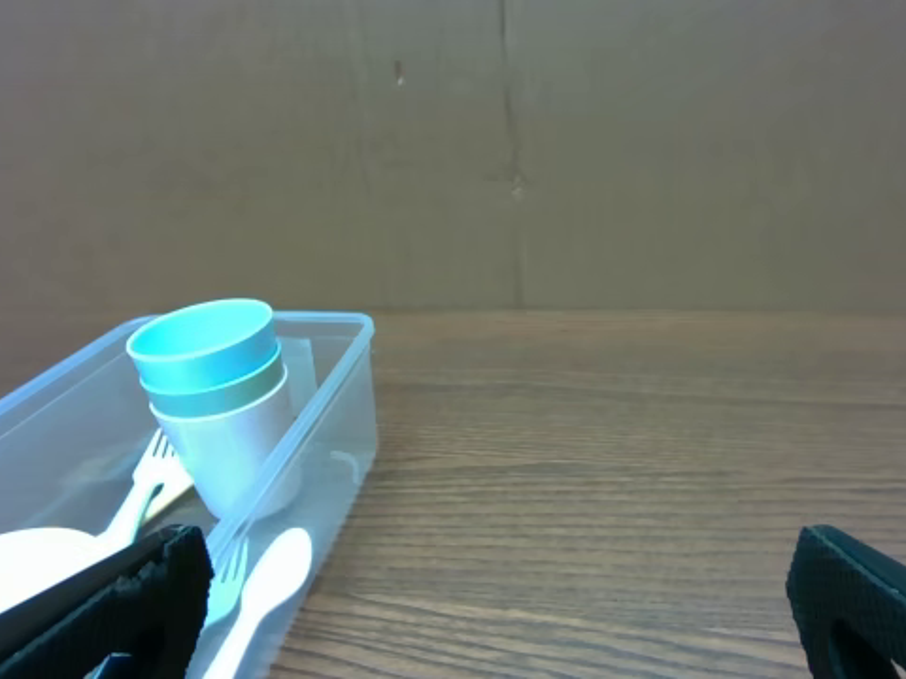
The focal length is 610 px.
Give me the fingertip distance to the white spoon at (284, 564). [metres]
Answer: Around 0.261 metres.
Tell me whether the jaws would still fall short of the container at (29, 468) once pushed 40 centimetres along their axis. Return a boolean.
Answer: False
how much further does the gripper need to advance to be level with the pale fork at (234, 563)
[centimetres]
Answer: Around 11.0 centimetres.
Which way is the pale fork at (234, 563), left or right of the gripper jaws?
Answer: Left.
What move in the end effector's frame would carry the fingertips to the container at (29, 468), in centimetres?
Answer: 26.2 centimetres left, 13.9 centimetres down, 20.7 centimetres forward.
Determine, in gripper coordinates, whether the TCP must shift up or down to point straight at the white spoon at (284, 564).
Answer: Down.
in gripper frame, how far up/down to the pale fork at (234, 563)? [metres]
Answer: 0.111 metres down.
